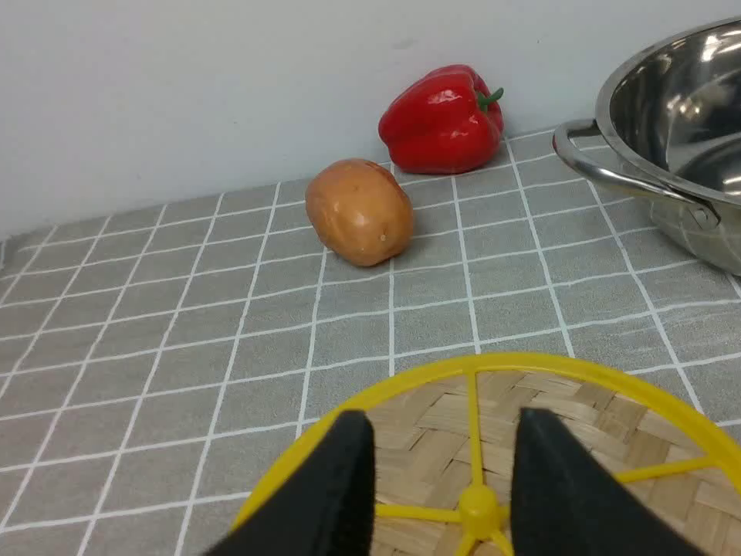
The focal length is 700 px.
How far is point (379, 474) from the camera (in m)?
0.280
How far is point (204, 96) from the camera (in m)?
0.490
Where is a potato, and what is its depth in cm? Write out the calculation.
Location: (358, 205)
Edge pixels: (318, 234), (401, 189)
Apparent span = sqrt((401 - 318)^2 + (234 - 189)^2) = 94 px
Real span ≈ 5.5 cm
Distance = focal length * real span / apparent span = 700 * 5.5 / 94 = 41.0 cm
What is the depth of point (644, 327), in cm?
33.8
